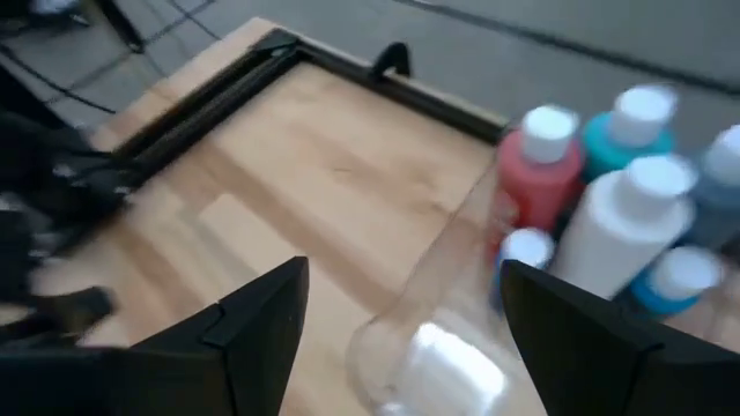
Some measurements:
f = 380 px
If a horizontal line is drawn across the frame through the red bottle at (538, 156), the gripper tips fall below it.
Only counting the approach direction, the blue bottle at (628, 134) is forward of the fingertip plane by 12.6 centimetres.
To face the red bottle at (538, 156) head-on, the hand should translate 9.0 centimetres to the right and 0.7 centimetres up.
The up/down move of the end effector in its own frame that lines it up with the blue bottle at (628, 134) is 2.0 centimetres up.
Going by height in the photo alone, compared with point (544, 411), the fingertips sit higher.
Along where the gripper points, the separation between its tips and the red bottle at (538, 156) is 12.6 centimetres.
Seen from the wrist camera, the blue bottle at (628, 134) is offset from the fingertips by 14.2 centimetres to the right.
